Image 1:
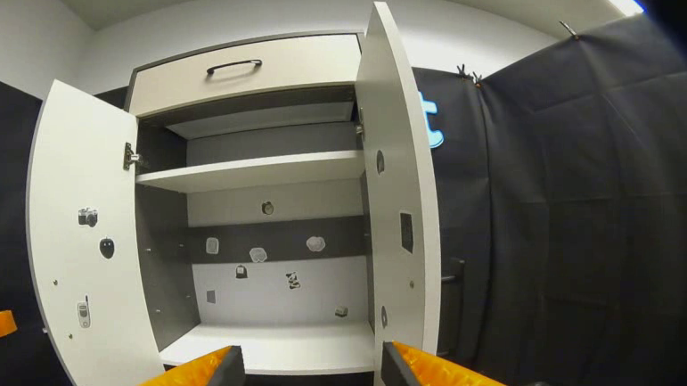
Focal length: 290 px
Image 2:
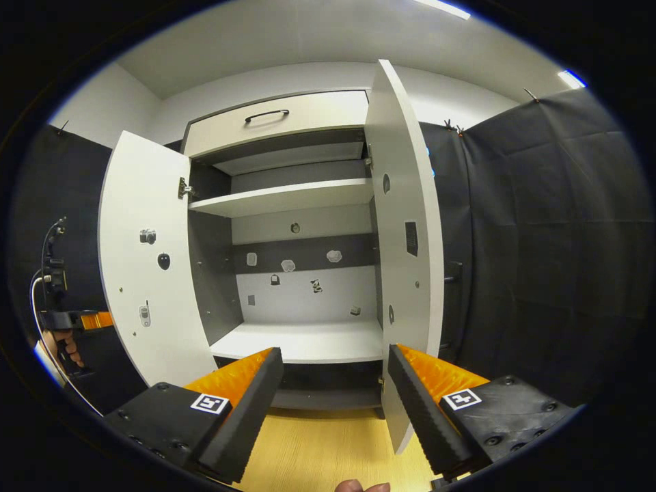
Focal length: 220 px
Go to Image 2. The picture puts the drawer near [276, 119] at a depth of 16.9 inches.
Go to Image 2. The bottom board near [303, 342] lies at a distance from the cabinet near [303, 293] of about 9.4 inches.
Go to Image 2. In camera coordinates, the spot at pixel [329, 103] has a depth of 16.9 inches.
